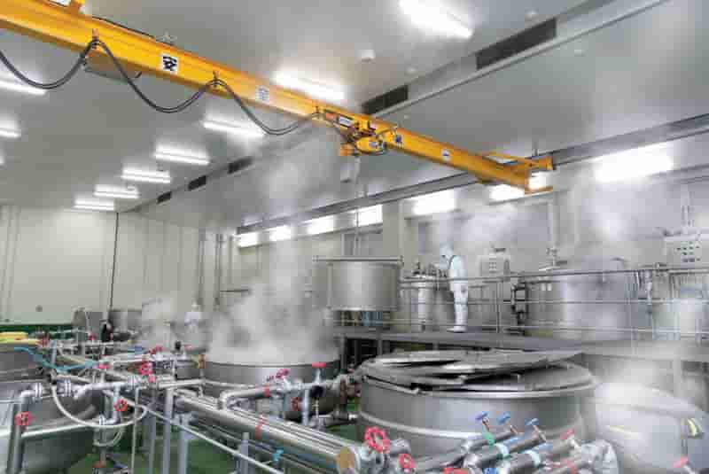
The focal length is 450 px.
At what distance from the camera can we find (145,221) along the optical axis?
39.8 ft

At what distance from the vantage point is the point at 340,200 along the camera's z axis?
986cm

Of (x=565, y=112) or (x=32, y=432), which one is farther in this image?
(x=565, y=112)

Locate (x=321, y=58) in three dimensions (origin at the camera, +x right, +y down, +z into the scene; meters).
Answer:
(-0.32, -1.75, 4.39)

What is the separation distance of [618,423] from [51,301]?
11777mm

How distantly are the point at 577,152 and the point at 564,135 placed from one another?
50 cm

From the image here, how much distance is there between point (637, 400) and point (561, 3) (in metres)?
3.03

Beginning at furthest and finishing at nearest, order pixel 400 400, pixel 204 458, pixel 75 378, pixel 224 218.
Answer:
pixel 224 218 > pixel 204 458 > pixel 75 378 > pixel 400 400

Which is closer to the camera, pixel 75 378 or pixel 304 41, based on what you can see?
pixel 75 378

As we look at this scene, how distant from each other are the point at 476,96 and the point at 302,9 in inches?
85.8

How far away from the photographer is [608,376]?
370 centimetres

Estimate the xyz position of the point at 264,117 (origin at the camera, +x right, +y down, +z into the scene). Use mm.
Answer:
(-1144, -1522, 5719)

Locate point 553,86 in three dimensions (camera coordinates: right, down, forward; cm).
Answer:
(210, -159, 474)

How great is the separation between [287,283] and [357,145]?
2302mm

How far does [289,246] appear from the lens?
41.8ft

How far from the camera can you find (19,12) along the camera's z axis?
3.00 metres

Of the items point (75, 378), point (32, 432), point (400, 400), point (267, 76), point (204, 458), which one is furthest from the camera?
point (267, 76)

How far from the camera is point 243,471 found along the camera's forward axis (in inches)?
79.2

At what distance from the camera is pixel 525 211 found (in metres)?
7.71

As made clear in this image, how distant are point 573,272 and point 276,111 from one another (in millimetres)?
3118

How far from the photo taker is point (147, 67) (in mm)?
3484

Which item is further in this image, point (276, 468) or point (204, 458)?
point (204, 458)

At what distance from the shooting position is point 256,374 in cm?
303
